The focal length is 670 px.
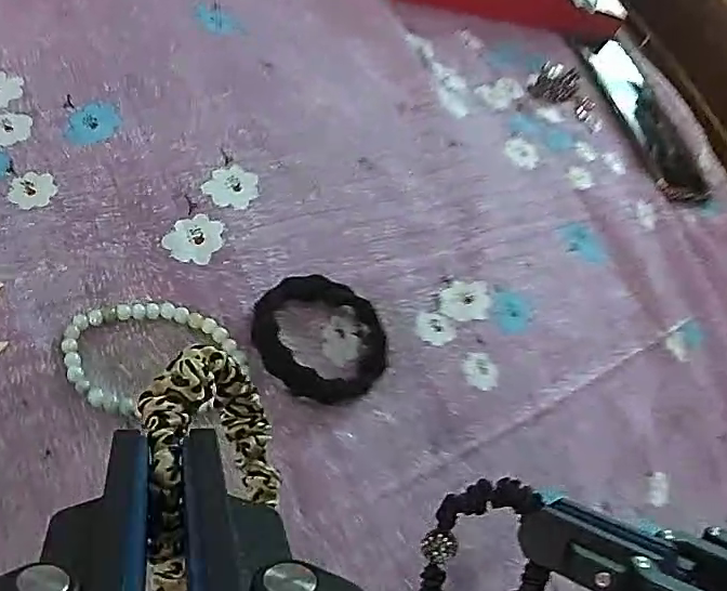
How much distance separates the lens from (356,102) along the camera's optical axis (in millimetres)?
353

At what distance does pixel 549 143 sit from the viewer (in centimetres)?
41.7

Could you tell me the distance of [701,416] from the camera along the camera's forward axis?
0.36 meters

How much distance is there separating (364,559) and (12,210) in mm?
194

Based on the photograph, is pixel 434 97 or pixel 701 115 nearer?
pixel 434 97

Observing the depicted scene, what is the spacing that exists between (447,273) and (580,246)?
0.11 m

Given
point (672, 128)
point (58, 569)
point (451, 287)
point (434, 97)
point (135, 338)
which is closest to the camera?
point (58, 569)

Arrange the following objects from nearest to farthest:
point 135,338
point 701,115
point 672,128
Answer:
1. point 135,338
2. point 672,128
3. point 701,115

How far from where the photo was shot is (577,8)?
488mm

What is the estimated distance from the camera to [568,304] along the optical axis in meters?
0.35

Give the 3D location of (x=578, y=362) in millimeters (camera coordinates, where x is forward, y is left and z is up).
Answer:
(334, -114, -34)

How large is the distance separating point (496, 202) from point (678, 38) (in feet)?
1.60

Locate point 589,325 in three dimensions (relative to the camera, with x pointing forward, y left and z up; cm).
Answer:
(35.1, -12.5, -1.6)

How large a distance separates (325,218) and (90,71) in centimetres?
13.3

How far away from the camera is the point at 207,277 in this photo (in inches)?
10.29

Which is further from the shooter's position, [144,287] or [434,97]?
[434,97]

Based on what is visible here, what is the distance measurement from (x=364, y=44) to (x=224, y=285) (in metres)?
0.20

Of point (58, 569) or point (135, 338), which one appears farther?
point (135, 338)

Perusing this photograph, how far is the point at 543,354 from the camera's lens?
325 mm

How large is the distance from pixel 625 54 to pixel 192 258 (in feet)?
1.51

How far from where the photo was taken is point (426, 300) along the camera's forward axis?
1.007 feet

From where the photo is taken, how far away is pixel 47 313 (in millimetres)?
224

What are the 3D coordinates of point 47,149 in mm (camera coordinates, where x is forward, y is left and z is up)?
(257, 133, 63)
